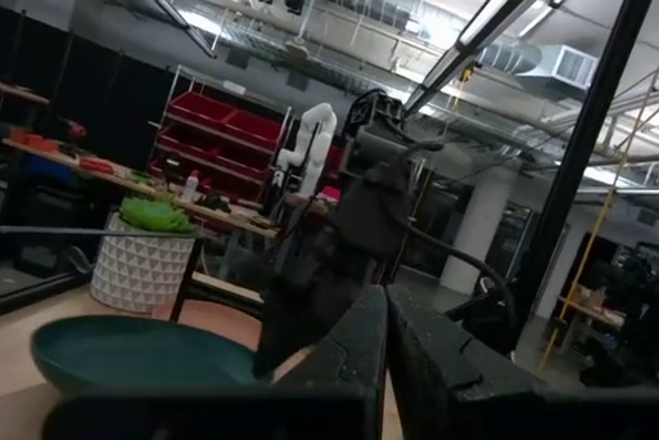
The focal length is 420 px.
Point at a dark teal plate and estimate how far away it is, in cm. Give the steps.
Pixel: (107, 351)
Endpoints: (32, 355), (243, 347)
Size in pixels = √((243 − 32)² + (355 − 347)²) = 211 px
Physical size ≈ 18.3 cm
Depth = focal length × physical size ÷ size in pixels = 420 × 18.3 ÷ 211 = 36.4 cm
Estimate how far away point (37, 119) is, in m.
3.556
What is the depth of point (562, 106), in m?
4.121
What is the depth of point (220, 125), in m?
3.511
